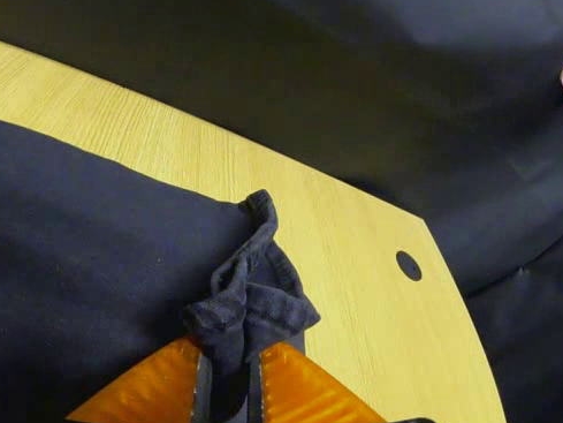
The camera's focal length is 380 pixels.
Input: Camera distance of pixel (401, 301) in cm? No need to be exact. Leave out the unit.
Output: 41
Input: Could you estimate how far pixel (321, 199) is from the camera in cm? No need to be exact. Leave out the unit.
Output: 45
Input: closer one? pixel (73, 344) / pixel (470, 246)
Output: pixel (73, 344)
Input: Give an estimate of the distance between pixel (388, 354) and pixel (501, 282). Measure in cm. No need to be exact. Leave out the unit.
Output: 62
